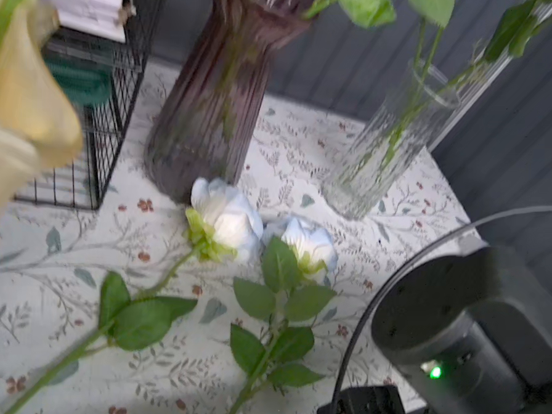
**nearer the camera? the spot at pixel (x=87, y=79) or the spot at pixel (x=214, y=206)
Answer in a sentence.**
The spot at pixel (x=87, y=79) is nearer.

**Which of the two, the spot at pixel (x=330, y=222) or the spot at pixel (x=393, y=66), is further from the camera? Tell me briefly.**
Probably the spot at pixel (x=393, y=66).

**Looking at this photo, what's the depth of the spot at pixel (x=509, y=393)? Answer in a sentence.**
It's 16.9 cm away.

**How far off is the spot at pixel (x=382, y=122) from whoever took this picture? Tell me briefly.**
About 51.0 cm from the camera.

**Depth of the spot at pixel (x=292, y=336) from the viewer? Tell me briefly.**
About 39.7 cm from the camera.

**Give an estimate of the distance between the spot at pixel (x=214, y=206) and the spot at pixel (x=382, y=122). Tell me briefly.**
Roughly 23.8 cm in a straight line.

